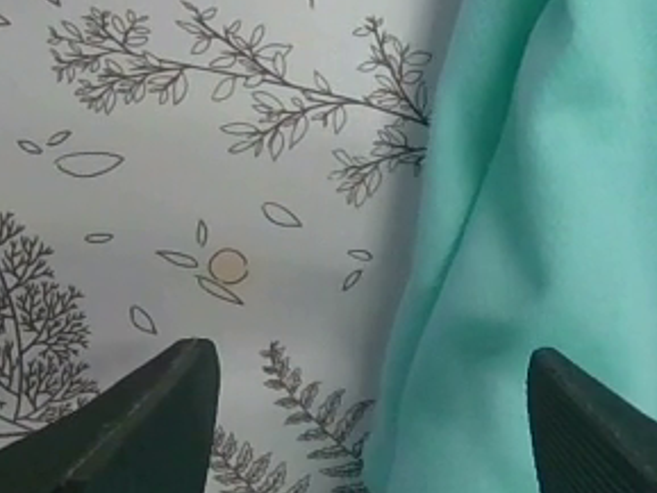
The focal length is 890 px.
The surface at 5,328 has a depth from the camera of 16.9cm.
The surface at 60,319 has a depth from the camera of 17.0cm.
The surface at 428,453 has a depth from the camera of 16.4cm.
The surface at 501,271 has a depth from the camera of 15.7cm.
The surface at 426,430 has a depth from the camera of 16.4cm.
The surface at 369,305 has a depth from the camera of 18.1cm.
